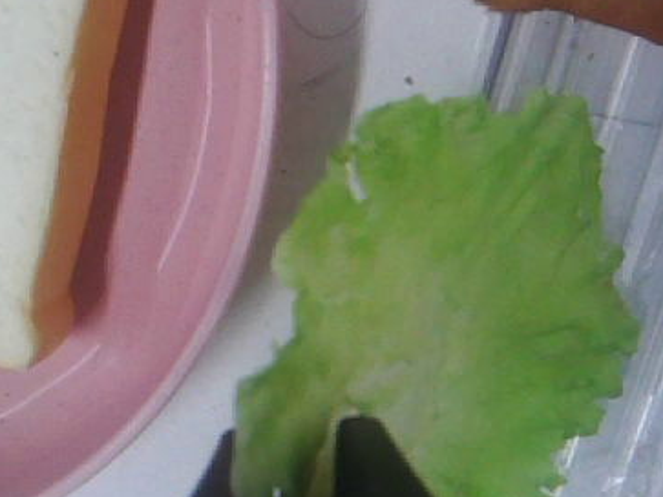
(1) For the spot at (238, 232) and the spot at (572, 461), which is farther from the camera?
Solution: The spot at (572, 461).
(2) From the camera, how far is the spot at (384, 94)? No need to be exact.
Solution: About 19 cm.
(3) From the camera, how far is the spot at (607, 84)? No need to be exact.
Solution: About 18 cm.
(4) What's the as-the-crow-flies distance from the spot at (238, 232) to the spot at (15, 296)? No need to be exact.
Solution: About 5 cm.
(5) I'm wondering how far the spot at (141, 342) is from the spot at (607, 465). No need to be exact.
Solution: About 10 cm.
